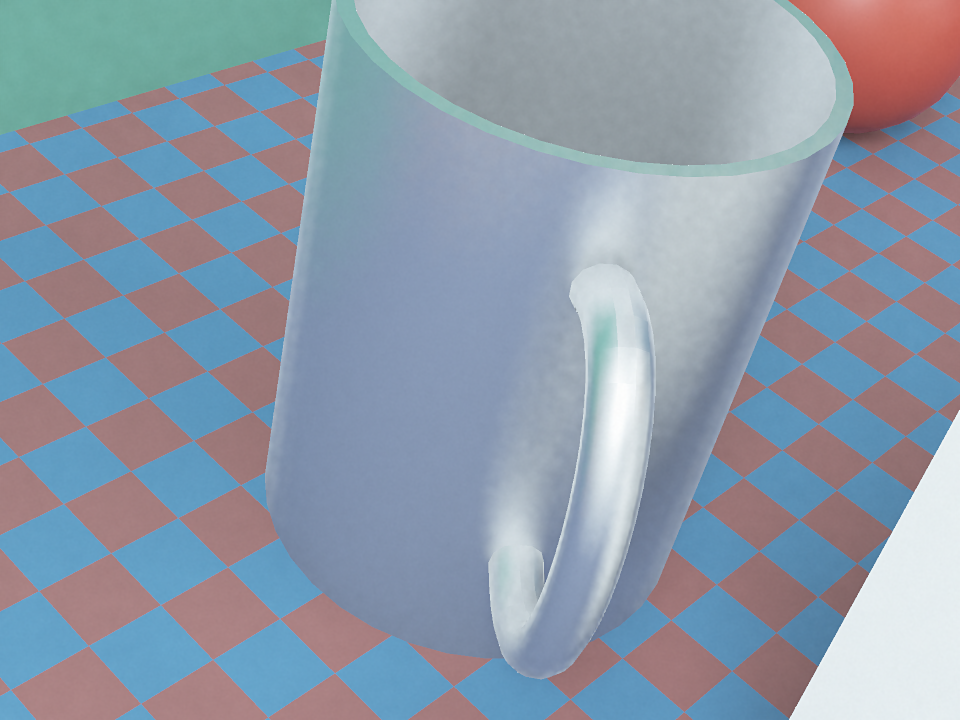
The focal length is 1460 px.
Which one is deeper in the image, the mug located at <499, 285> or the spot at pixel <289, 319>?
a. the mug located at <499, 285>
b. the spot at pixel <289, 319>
b. the spot at pixel <289, 319>
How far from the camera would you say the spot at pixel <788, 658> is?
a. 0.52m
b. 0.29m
b. 0.29m
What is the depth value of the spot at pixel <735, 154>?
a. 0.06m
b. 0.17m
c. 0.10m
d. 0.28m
d. 0.28m
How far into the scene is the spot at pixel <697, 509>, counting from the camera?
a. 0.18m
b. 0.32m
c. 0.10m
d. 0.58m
b. 0.32m
